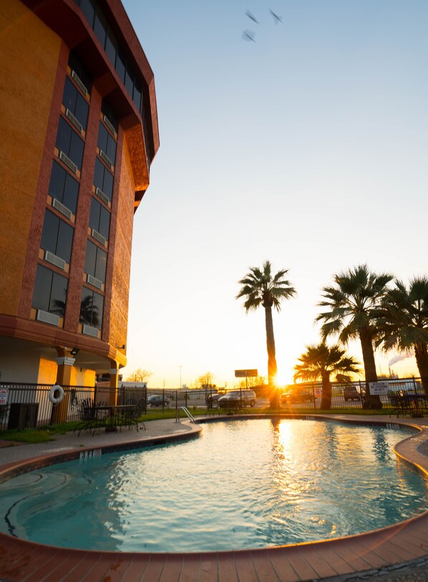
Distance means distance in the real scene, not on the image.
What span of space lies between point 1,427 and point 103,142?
63.5 ft

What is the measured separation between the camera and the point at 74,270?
1939cm

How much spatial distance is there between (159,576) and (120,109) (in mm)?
28579

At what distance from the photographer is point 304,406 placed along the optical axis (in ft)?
95.8

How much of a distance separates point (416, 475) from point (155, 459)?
602 cm

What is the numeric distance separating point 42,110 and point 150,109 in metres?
14.0

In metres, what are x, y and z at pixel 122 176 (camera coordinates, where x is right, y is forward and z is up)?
(-7.53, 27.77, 9.38)

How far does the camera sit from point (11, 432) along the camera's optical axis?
1145 cm

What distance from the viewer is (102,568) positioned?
9.29ft

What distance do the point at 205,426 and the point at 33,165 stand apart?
51.3 ft

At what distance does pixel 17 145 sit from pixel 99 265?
27.1 ft

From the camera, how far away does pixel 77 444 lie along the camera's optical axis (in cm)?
988

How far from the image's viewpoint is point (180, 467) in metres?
8.11

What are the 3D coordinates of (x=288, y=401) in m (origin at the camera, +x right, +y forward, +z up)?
(7.15, 32.41, -10.53)

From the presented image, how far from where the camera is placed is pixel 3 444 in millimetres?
9820

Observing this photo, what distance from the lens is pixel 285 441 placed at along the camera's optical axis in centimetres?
1148

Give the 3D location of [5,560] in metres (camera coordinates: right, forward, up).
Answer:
(-1.83, 2.98, -2.37)

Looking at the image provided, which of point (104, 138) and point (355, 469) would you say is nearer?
point (355, 469)

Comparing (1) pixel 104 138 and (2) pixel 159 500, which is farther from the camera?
(1) pixel 104 138

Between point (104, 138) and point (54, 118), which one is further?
point (104, 138)

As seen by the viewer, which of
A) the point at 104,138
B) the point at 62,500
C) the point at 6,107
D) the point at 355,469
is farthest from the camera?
the point at 104,138

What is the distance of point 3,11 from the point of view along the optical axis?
17203 mm

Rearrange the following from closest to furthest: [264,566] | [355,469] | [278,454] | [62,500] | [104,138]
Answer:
1. [264,566]
2. [62,500]
3. [355,469]
4. [278,454]
5. [104,138]
